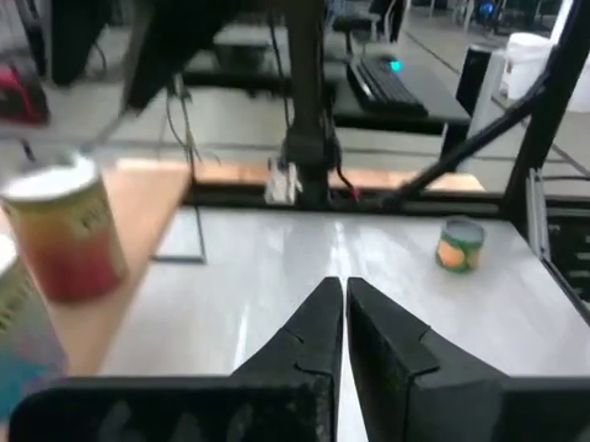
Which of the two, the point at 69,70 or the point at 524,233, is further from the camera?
the point at 524,233

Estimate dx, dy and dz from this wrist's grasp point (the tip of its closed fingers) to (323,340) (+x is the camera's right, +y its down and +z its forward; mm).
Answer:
(-9, 1, -41)

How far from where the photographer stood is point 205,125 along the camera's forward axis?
3.111 metres

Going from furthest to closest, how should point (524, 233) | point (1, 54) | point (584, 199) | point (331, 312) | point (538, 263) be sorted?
point (1, 54) → point (584, 199) → point (524, 233) → point (538, 263) → point (331, 312)

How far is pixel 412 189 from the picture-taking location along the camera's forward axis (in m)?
0.676

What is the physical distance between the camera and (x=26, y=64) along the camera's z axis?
336.5 centimetres

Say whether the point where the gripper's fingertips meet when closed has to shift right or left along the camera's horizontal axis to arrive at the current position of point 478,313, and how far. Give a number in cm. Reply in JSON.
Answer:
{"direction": "right", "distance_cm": 22.7}

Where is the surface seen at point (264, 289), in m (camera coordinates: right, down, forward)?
(-0.041, 0.093, 0.543)

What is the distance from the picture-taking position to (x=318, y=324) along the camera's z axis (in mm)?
75

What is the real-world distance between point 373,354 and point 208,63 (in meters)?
1.033

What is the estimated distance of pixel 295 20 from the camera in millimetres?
505

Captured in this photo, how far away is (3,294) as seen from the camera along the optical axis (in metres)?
0.203

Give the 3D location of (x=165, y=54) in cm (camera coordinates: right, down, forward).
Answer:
(-7.0, -9.0, 21.7)

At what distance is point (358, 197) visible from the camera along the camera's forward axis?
0.719 m

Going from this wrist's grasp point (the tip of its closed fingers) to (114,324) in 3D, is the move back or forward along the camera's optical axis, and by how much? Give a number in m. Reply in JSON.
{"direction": "forward", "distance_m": 0.189}

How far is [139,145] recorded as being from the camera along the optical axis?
2.887 m

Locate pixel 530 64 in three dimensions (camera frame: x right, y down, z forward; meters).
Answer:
(2.144, -1.428, 3.541)

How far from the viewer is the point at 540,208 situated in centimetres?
63.4

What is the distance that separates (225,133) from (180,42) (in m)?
2.873

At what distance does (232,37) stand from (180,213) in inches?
23.87

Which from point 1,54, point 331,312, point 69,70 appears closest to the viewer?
point 331,312

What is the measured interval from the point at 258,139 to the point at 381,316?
2.901 metres

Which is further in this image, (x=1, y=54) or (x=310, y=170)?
(x=1, y=54)

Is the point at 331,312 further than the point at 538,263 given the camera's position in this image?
No

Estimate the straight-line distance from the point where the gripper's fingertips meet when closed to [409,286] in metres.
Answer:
0.472

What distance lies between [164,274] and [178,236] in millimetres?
89

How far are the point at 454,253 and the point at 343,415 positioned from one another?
0.292 metres
